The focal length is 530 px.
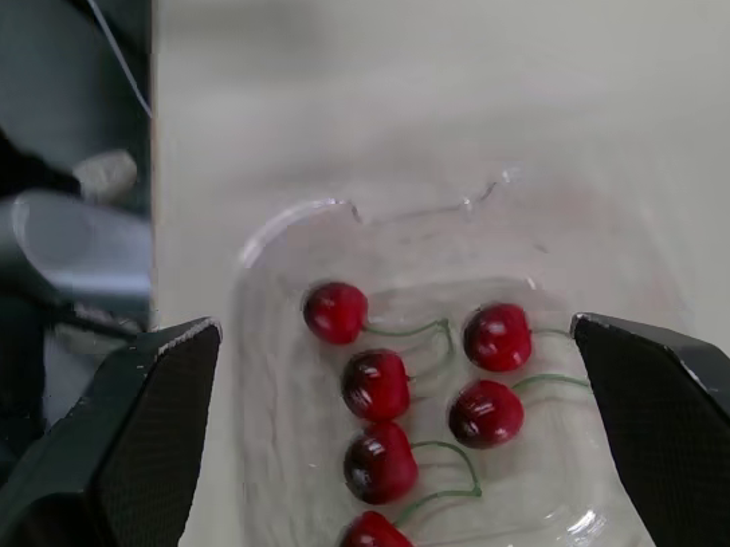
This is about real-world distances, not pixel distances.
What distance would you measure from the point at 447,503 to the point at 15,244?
1.244 ft

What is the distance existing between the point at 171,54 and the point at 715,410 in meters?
0.363

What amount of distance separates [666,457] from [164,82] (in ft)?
1.131

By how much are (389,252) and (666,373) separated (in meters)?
0.206

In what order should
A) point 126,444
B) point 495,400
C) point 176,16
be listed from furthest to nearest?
point 176,16, point 495,400, point 126,444

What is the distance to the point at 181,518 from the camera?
2.98 inches

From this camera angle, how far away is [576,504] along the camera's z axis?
0.226 m

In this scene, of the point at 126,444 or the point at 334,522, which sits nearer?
the point at 126,444

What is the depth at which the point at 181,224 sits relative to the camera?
0.958 feet

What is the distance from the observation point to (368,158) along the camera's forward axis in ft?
0.980

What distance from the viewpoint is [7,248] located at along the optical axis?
0.403m

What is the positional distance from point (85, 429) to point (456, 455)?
0.202m

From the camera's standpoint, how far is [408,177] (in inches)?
11.52

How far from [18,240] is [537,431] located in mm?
403

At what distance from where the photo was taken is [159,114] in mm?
325

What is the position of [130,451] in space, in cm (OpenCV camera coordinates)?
(-2.8, 2.1, 6.1)

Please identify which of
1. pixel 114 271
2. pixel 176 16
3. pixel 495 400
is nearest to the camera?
pixel 495 400

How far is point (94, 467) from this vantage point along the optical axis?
0.055 m

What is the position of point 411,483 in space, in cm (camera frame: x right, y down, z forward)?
(1.9, 8.8, 21.8)

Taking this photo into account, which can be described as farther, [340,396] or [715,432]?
[340,396]

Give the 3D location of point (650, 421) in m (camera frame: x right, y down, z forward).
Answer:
(0.043, 0.022, 0.078)

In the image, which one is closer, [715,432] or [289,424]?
[715,432]

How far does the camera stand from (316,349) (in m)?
0.258
